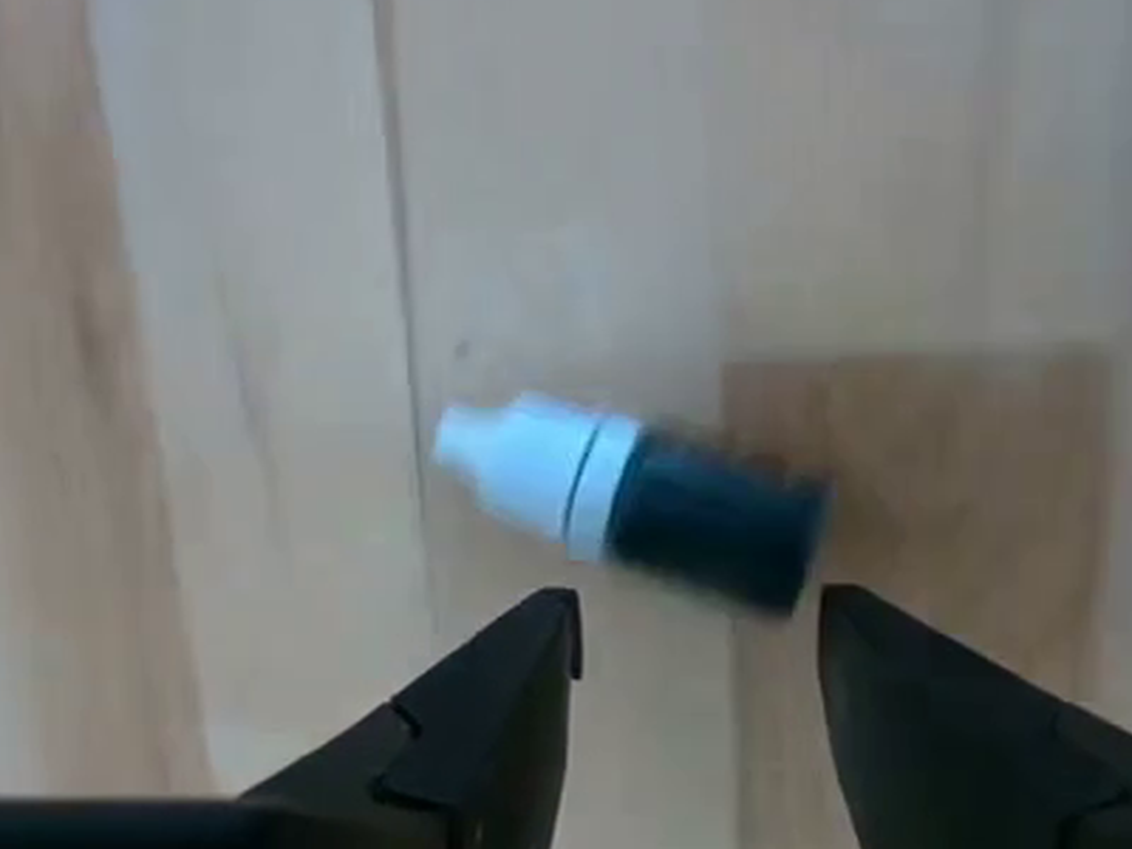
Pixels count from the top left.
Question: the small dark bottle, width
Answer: Somewhere near 0.7 inches.

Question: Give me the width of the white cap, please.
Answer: Best guess: 0.6 inches.

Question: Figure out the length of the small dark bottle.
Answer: Looks like 2.0 inches.

